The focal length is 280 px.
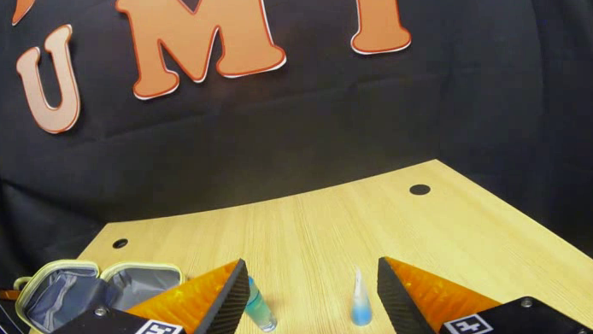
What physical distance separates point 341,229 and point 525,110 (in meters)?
0.640

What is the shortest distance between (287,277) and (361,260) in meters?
0.137

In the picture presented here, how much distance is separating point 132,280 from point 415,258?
544mm

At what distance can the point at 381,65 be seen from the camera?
58.5 cm

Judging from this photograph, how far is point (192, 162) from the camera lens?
0.657 metres

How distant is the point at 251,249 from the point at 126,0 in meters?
0.695

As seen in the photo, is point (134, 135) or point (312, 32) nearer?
point (312, 32)

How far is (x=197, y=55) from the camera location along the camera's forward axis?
51.9 cm

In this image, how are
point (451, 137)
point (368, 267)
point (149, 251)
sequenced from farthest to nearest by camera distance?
point (451, 137), point (149, 251), point (368, 267)

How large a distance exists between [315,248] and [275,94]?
38.1 centimetres

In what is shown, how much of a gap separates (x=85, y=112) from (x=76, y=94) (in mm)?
61

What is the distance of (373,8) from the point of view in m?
0.512

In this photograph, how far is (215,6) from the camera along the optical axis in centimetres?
46.9

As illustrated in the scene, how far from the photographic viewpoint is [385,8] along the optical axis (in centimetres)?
51.3

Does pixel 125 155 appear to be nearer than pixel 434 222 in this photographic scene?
No

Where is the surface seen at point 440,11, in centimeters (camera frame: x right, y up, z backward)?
(36.8, 44.1, -52.4)

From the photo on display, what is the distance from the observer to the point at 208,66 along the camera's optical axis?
0.536m

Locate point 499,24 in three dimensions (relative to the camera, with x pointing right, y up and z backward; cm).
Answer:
(55.7, 42.7, -49.9)

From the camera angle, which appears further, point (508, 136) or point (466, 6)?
point (508, 136)

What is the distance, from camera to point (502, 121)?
634mm

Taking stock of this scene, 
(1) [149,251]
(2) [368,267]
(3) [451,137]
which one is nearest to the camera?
(2) [368,267]

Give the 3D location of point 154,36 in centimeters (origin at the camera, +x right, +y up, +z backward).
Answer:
(-31.6, 31.5, -48.1)

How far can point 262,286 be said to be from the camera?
0.449m
